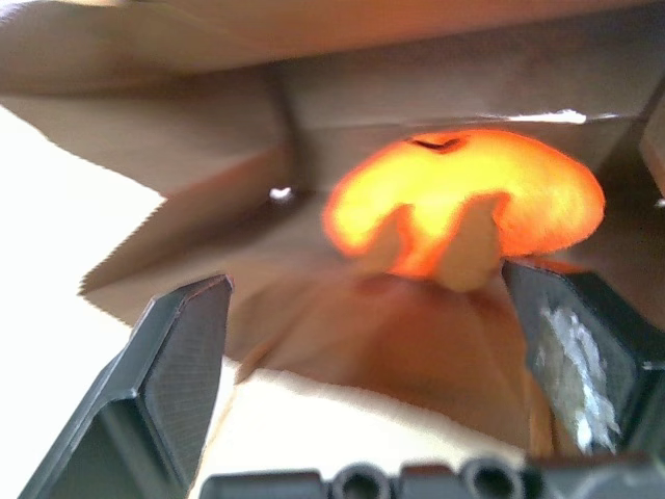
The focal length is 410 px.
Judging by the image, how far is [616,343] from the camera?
0.210 ft

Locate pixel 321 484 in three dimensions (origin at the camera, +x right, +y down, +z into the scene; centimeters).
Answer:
(-0.1, 3.5, 6.0)

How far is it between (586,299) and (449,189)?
69 mm

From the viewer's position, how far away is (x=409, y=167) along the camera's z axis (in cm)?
14.6

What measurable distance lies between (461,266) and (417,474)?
78 millimetres

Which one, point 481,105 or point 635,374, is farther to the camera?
point 481,105

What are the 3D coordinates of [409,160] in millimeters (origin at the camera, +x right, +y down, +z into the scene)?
(30, -32, 148)

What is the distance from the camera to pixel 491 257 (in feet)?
0.40

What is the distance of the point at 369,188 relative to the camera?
152 millimetres

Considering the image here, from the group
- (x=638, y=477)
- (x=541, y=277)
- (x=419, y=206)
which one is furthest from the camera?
(x=419, y=206)

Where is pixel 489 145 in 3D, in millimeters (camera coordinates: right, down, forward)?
(57, -37, 143)

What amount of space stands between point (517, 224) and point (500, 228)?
1.3 cm

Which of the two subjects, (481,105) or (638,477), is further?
(481,105)

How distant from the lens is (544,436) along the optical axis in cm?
8.5

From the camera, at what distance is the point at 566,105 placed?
172 millimetres

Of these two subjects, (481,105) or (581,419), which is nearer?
(581,419)

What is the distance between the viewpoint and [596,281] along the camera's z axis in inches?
3.04

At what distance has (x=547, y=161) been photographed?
0.14m

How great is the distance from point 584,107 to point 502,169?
6.8cm

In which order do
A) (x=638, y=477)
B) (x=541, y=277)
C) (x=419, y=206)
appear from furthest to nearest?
(x=419, y=206) > (x=541, y=277) > (x=638, y=477)

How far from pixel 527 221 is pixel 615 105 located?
0.252 ft

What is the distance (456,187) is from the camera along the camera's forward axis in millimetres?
134

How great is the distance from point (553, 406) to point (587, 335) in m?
0.02
